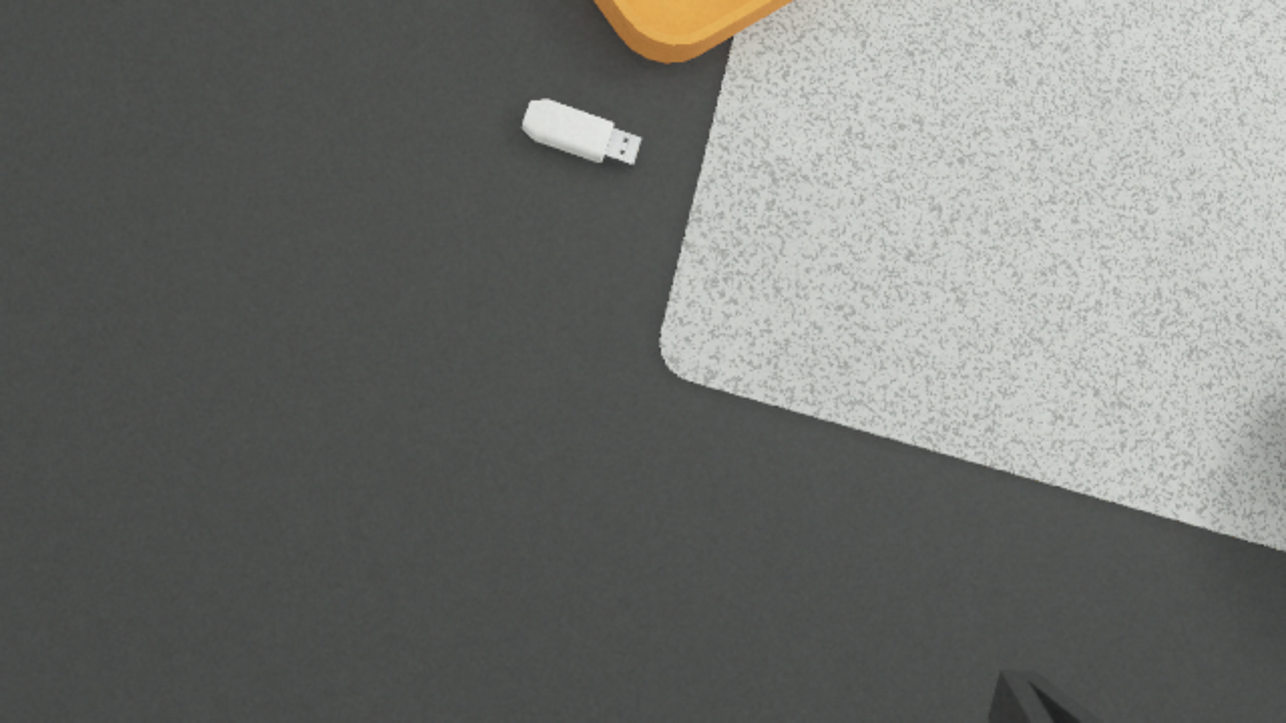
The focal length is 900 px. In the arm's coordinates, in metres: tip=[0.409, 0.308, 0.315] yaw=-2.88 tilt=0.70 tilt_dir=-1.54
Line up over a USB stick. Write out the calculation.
USB stick: pixel (579, 133)
Where the gripper would land if it went straight down: (463, 584)
Offset right in the picture ≈ 0.035 m
Offset up in the picture ≈ 0.168 m
Picture right, in the arm's axes = (cos(yaw), sin(yaw)) = (cos(-2.88), sin(-2.88)) = (-0.966, -0.259)
Picture up, in the arm's axes = (-sin(yaw), cos(yaw)) = (0.259, -0.966)
Move = offset right · picture right + offset up · picture up = 0.035 · (-0.966, -0.259) + 0.168 · (0.259, -0.966) = (0.010, -0.171) m
New position = tip + move = (0.409, 0.308) + (0.010, -0.171) = (0.419, 0.137) m
Length of the move = √(0.010² + (-0.171)²) = 0.171 m
Lined up to begin with (within 0.02 m)? 0.171 ≥ 0.02, so no
